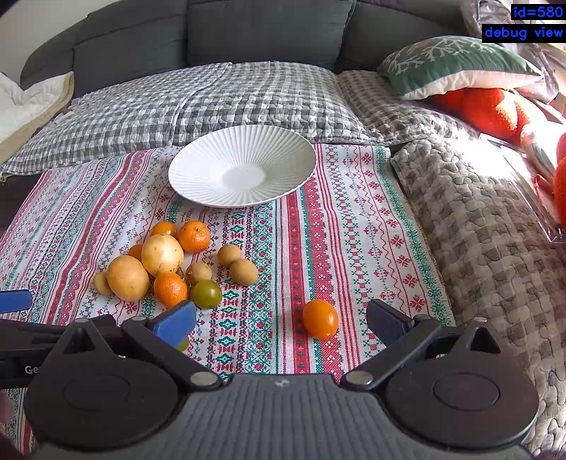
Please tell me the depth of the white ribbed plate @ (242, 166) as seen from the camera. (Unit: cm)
Approx. 39.8 cm
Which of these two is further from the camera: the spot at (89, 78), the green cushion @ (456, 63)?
The spot at (89, 78)
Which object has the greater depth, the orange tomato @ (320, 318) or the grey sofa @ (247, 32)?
The grey sofa
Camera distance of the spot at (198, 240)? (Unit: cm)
Approx. 28.0 cm
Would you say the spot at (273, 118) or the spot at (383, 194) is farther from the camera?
The spot at (273, 118)
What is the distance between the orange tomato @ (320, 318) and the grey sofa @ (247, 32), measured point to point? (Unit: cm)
Approx. 89.2 cm
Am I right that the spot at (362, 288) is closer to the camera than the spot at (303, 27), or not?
Yes
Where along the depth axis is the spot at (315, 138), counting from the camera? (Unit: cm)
Approx. 41.6 cm
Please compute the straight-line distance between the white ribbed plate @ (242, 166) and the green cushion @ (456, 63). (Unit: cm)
Approx. 47.0 cm
